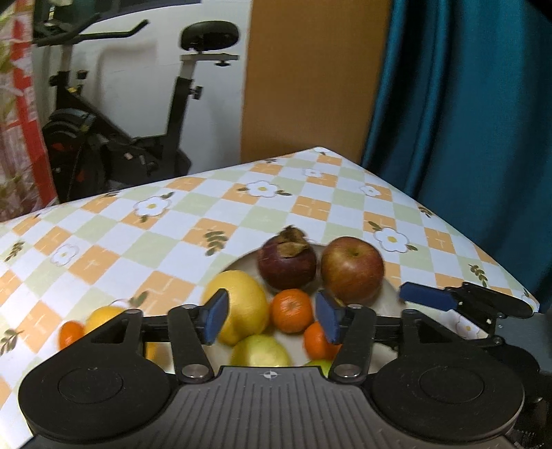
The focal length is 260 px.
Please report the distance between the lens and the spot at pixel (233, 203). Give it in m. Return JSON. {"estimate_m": 0.380}
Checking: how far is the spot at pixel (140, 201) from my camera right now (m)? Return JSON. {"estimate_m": 0.369}
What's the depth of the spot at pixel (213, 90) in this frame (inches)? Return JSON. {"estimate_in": 40.2}
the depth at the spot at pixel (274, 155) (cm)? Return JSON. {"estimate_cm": 62.9}
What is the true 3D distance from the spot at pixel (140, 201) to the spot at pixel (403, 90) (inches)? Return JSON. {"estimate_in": 24.4}
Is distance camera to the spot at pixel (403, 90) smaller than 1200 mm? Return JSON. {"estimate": true}
